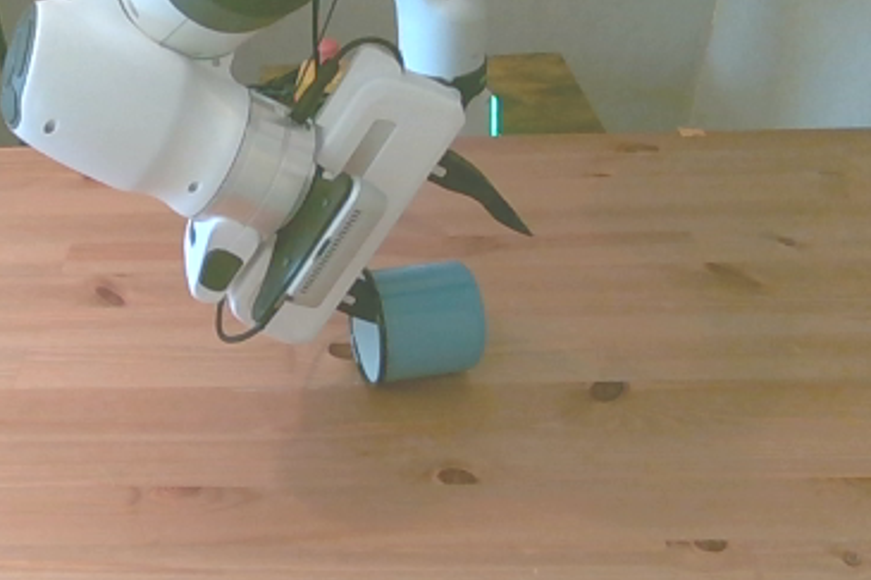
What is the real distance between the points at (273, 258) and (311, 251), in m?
0.025
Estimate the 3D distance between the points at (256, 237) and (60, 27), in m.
0.164
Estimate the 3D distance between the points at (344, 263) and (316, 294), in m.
0.029
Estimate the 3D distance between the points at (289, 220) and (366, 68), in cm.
10.3
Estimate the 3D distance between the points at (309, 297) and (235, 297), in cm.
5.2
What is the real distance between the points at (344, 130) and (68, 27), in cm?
16.9
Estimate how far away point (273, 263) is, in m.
0.596
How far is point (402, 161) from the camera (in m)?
0.570
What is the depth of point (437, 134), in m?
0.565
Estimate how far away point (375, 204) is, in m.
0.583
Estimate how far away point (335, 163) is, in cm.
56.3
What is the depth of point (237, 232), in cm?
55.0
